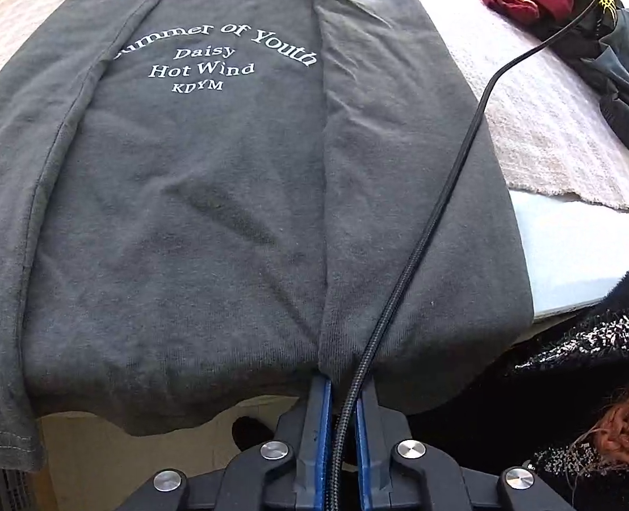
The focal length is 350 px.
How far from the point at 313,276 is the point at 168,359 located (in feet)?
0.188

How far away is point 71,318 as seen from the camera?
9.8cm

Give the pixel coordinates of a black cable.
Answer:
[439,200]

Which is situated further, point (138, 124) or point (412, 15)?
point (412, 15)

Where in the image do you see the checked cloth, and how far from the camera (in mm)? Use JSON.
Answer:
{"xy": [536, 92], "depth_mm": 247}

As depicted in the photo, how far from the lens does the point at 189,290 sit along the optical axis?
0.112 m

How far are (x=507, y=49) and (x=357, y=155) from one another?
277 millimetres

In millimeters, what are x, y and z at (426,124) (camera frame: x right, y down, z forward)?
(57, -70, 167)

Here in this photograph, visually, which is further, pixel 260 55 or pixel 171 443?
pixel 171 443

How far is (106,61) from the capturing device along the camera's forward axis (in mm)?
141

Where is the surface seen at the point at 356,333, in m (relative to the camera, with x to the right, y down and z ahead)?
(0.014, 0.027, 0.117)

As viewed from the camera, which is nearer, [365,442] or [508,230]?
[365,442]

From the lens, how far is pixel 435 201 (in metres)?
0.148

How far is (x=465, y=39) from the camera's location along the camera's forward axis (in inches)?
9.96

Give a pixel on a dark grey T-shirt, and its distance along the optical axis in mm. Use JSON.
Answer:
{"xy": [213, 176], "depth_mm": 130}

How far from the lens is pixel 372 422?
8.9 centimetres

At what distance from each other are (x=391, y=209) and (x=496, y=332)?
0.069 m

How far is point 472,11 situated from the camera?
0.303m

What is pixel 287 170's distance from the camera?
139 mm

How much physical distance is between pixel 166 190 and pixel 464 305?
12.5 cm
